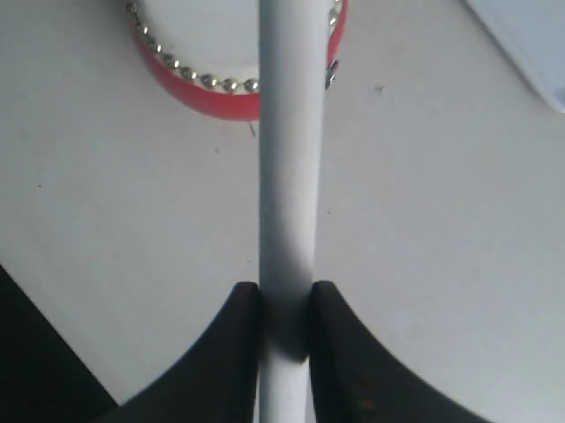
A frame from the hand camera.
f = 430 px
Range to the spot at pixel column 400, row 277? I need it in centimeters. 36.4 cm
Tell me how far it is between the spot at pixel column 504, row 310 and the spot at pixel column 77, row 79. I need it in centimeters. 39.7 cm
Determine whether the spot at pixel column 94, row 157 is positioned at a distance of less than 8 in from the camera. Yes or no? no
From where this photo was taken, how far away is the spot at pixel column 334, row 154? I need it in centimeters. 35.9 cm
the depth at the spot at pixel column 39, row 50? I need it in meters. 0.345 m
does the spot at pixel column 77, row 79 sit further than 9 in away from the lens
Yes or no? yes
